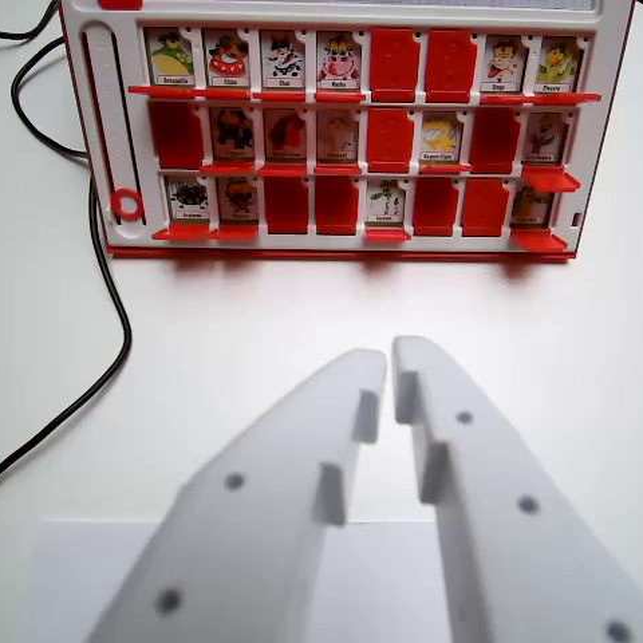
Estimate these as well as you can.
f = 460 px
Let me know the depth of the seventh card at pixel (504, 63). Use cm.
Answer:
26.3cm.
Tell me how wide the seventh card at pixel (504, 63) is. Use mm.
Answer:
23mm.
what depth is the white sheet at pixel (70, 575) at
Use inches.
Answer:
8.9in.
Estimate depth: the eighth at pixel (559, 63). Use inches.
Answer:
10.4in.
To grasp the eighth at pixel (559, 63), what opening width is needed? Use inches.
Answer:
0.9in.
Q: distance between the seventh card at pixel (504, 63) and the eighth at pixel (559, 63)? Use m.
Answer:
0.031m.
